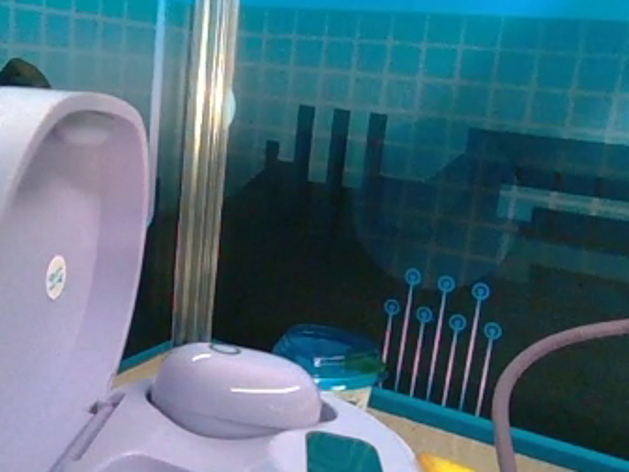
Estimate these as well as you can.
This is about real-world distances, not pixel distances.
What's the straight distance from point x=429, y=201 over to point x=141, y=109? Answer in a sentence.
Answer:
distance from point x=429, y=201 to point x=141, y=109 is roughly 330mm
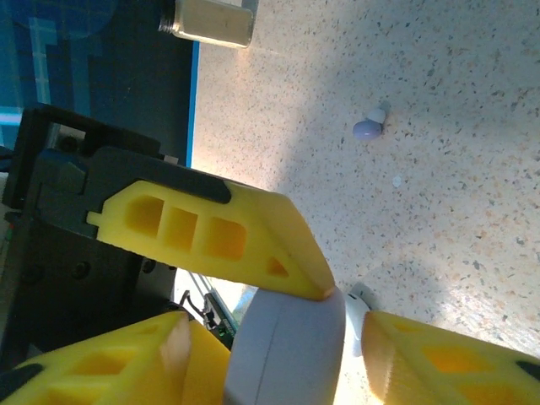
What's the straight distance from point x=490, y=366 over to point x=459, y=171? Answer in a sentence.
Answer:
distance from point x=490, y=366 to point x=459, y=171 is roughly 154mm
